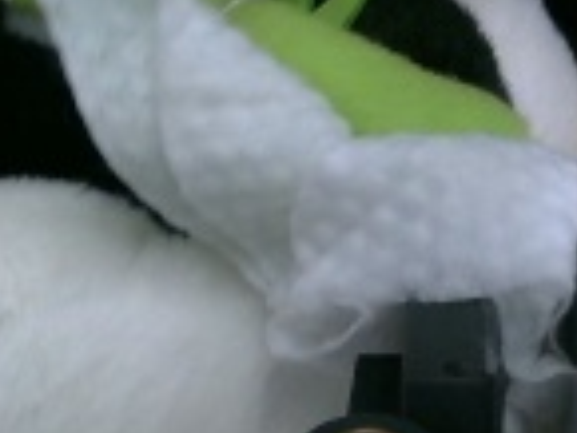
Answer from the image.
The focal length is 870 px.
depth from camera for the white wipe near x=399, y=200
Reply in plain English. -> Looking through the camera, the white wipe near x=399, y=200 is about 3.6 inches away.
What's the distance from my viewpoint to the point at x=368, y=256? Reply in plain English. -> The estimated depth of the point at x=368, y=256 from the camera is 3.6 inches.
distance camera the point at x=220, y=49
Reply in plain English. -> In this image, the depth of the point at x=220, y=49 is roughly 3.7 inches.
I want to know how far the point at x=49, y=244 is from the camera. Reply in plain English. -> From where the picture was taken, the point at x=49, y=244 is about 4.2 inches away.
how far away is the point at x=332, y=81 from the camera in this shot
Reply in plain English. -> Looking through the camera, the point at x=332, y=81 is about 3.8 inches away.
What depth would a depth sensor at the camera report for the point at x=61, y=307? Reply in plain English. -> The point at x=61, y=307 has a depth from the camera of 4.1 inches.
